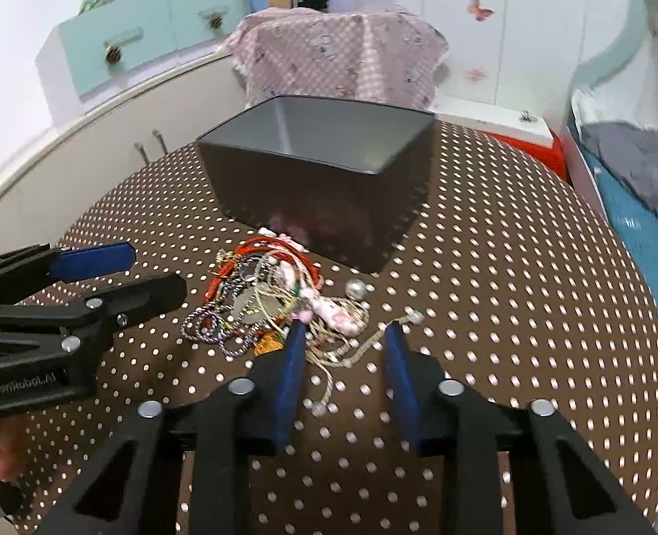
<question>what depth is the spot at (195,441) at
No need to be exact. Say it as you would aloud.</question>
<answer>sixty-five millimetres</answer>
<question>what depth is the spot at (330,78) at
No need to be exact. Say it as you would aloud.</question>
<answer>eight hundred eight millimetres</answer>
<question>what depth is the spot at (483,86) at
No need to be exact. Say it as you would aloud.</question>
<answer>one thousand one hundred sixty-five millimetres</answer>
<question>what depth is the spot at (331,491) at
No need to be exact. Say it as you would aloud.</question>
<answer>one hundred two millimetres</answer>
